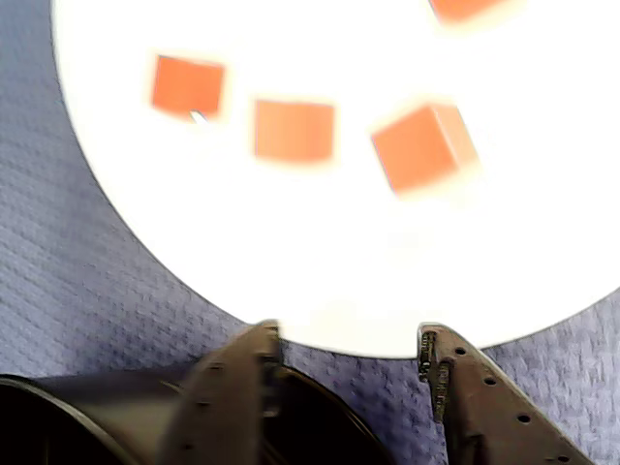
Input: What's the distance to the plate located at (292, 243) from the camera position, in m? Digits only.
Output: 0.19
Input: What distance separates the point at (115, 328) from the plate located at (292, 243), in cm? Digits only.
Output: 11
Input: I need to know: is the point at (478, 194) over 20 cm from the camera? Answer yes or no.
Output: No.
